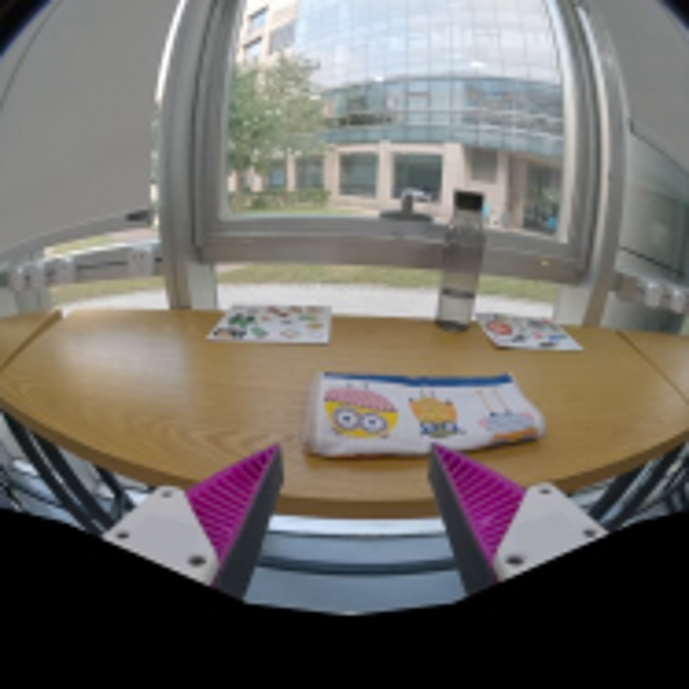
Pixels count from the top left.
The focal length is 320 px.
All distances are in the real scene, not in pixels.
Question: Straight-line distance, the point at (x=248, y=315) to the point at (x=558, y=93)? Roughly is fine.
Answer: 90 cm.

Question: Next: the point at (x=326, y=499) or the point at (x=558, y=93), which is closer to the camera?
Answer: The point at (x=326, y=499).

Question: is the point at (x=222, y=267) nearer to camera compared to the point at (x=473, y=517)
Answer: No.

